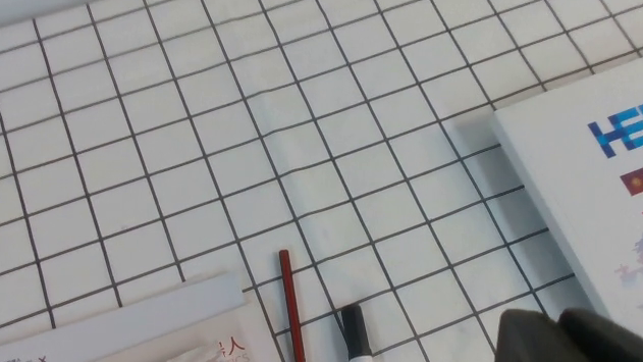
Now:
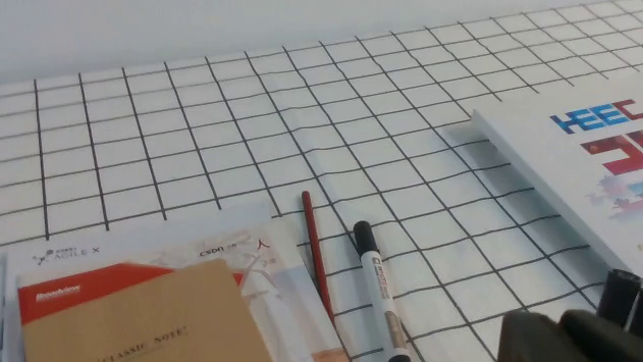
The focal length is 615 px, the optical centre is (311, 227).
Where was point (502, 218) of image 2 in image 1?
[515, 280]
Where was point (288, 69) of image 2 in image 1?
[254, 11]
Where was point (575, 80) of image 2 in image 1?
[628, 18]
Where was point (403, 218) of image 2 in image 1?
[399, 285]
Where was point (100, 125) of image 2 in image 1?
[20, 137]
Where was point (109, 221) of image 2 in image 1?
[52, 307]
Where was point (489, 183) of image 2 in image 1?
[503, 219]
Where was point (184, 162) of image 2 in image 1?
[133, 199]
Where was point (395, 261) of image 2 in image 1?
[390, 356]
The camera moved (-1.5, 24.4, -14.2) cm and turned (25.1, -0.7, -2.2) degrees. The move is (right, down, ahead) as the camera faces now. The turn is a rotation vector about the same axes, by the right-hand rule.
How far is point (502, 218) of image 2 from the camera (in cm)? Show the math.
Same point in image 1: (515, 280)
Lens distortion: small
Without the rotation = (515, 280) rotated by (-25.1, 0.7, 2.2) degrees = (547, 593)
Disparity in y = 593 − 218 = 375 px
Pixels from centre = 593 − 227 = 366 px
Depth = (focal length × move down − pixels from centre × move ahead) ÷ disparity = (615 × 24.4 − 366 × (-14.2)) ÷ 375 = (15006 − (-5197.2)) ÷ 375 = 20203.2 ÷ 375 = 53.9 cm
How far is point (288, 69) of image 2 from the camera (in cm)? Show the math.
Same point in image 1: (254, 11)
Lens distortion: small
Without the rotation = (254, 11) rotated by (-25.1, 0.7, 2.2) degrees = (267, 287)
Disparity in y = 287 − 69 = 218 px
Pixels from centre = 287 − 227 = 60 px
Depth = (focal length × move down − pixels from centre × move ahead) ÷ disparity = (615 × 24.4 − 60 × (-14.2)) ÷ 218 = (15006 − (-852)) ÷ 218 = 15858 ÷ 218 = 72.7 cm
